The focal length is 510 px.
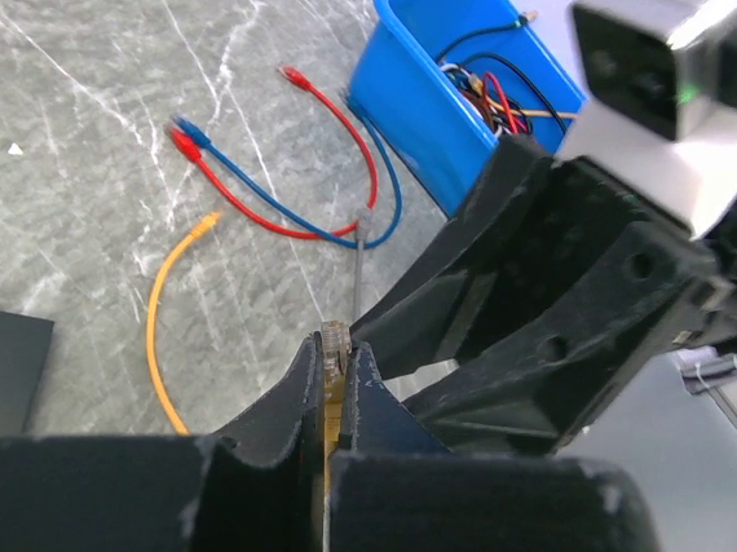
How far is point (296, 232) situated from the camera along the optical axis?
49.6 cm

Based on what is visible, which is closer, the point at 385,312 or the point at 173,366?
the point at 385,312

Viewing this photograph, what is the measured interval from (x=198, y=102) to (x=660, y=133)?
451 mm

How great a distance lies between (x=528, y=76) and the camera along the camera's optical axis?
2.470 feet

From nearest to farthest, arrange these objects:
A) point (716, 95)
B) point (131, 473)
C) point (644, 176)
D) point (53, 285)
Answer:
point (131, 473)
point (716, 95)
point (644, 176)
point (53, 285)

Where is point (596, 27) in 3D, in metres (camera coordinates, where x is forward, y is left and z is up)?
(0.152, -0.068, 0.074)

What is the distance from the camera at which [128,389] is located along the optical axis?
0.36 meters

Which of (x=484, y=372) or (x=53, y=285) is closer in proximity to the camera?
(x=484, y=372)

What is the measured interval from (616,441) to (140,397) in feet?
1.89

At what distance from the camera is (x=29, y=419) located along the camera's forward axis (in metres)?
0.32

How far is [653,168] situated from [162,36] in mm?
510

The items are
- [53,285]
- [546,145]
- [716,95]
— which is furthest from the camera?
[546,145]

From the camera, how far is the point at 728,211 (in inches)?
7.93

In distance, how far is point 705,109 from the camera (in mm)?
146

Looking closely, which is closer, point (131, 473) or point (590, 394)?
point (131, 473)

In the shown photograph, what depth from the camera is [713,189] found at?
0.15 meters

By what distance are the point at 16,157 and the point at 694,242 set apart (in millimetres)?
443

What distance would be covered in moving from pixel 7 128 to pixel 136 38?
0.17 metres

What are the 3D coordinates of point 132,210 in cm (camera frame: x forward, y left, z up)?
(41.7, 19.5, 5.5)

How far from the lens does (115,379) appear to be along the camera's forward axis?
1.163ft

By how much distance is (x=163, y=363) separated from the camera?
37.7 cm

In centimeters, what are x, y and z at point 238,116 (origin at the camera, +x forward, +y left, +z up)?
(52.6, 13.4, 16.4)

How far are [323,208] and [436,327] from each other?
36.2 cm
